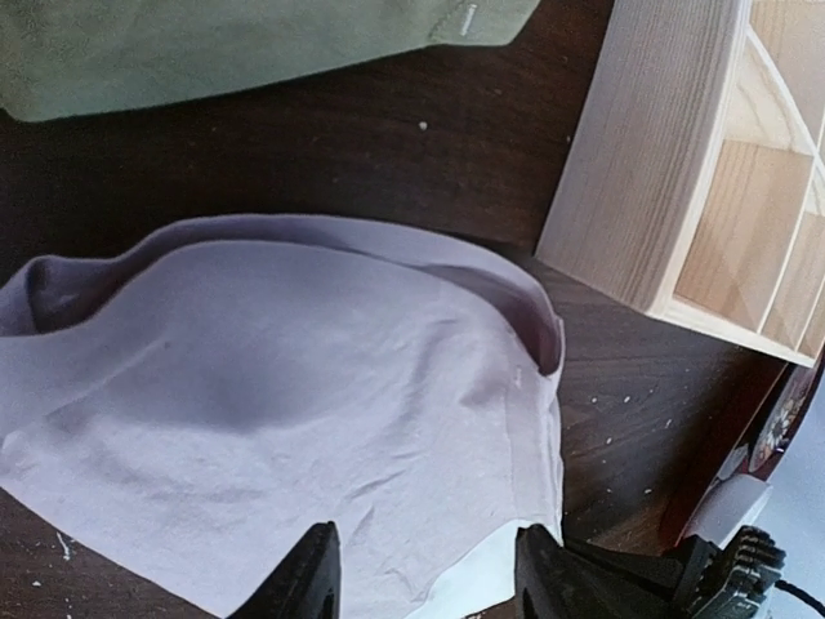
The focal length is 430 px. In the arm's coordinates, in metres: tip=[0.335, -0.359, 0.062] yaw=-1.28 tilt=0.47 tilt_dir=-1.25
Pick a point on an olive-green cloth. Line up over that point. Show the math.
Olive-green cloth: at (195, 44)
Spot straight below the gripper: (366, 442)
Error right in the image ≈ -0.033 m
Error up in the image ≈ 0.112 m
Image right, in the arm's axes = (cos(yaw), sin(yaw)) = (cos(-1.28), sin(-1.28)) = (0.287, -0.958)
Image up, in the arm's axes = (-sin(yaw), cos(yaw)) = (0.958, 0.287)
Move = error right × image right + error up × image up = -0.033 × (0.287, -0.958) + 0.112 × (0.958, 0.287) = (0.098, 0.064) m
Goal = tip + move = (0.335, -0.359) + (0.098, 0.064) = (0.433, -0.295) m
Distance to move = √(0.098² + 0.064²) = 0.117 m
Lined up before moving (within 0.02 m)? 0.117 ≥ 0.02, so no
